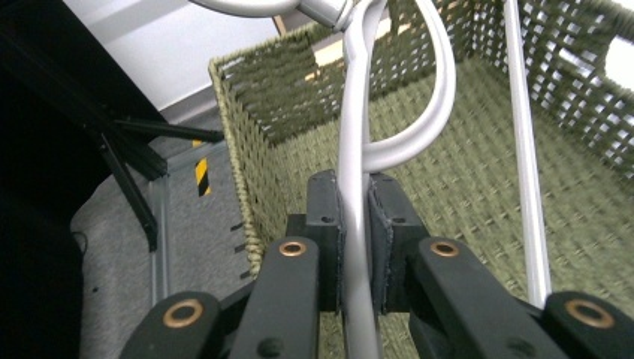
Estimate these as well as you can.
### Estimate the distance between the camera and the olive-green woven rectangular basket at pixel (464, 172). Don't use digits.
twenty-eight centimetres

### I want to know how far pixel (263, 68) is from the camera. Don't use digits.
thirty centimetres

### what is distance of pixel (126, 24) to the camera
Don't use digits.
one hundred eleven centimetres

